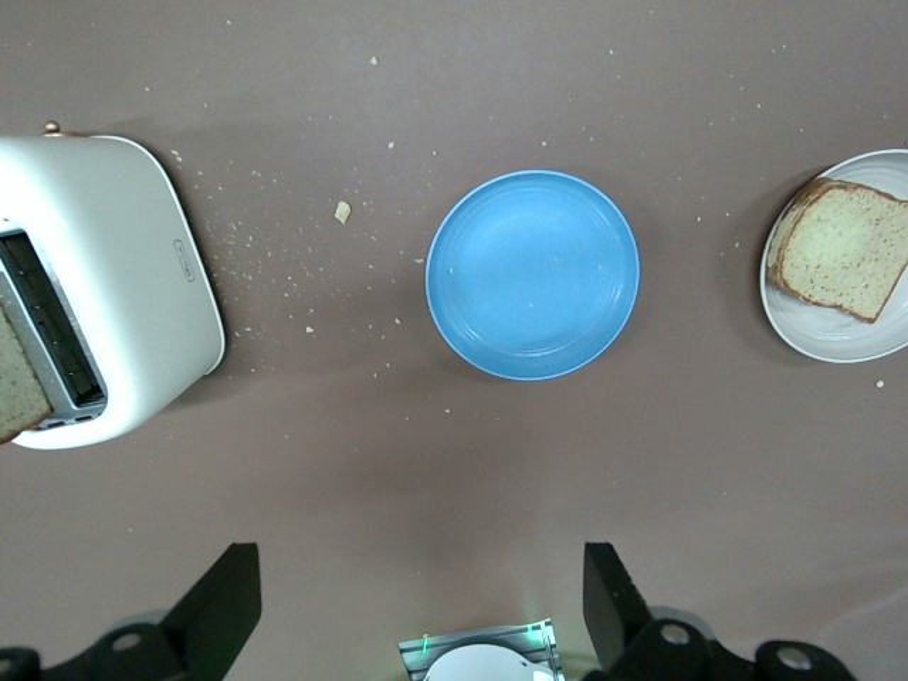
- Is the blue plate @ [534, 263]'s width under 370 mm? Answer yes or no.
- Yes
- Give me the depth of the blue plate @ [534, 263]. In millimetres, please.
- In camera coordinates, the blue plate @ [534, 263] has a depth of 522 mm.
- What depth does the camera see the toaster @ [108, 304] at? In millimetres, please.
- From the lens, the toaster @ [108, 304] is about 383 mm away.
